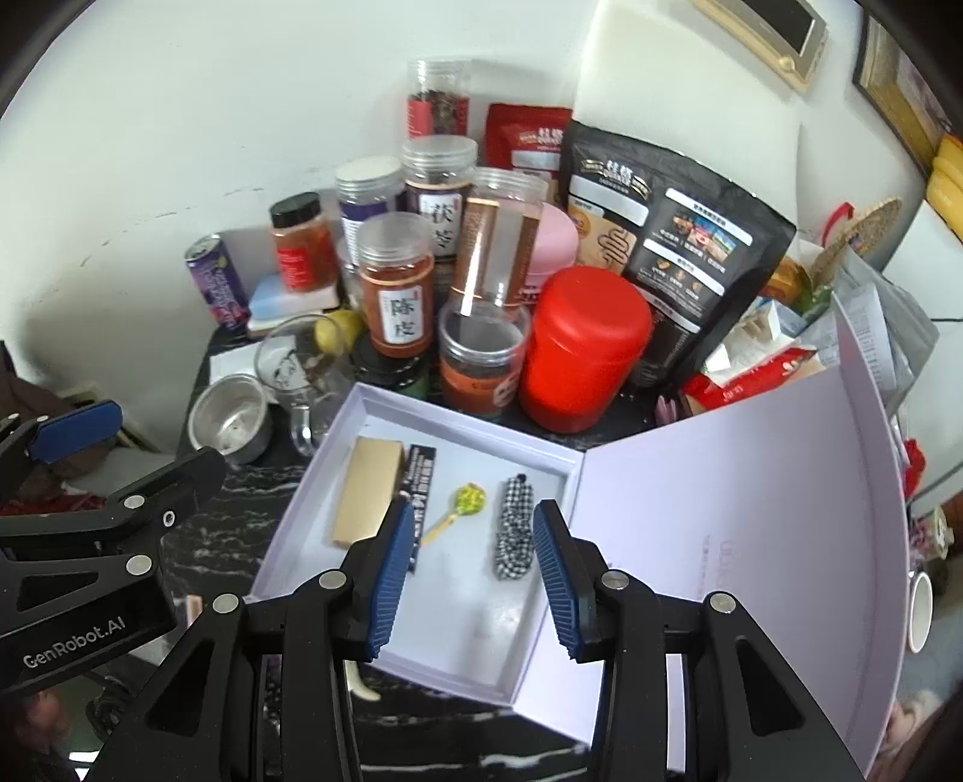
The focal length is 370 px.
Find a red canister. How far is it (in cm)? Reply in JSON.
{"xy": [593, 321], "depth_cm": 27.1}
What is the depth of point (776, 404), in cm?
17.2
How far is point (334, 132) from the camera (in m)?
0.288
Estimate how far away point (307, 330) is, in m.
0.354
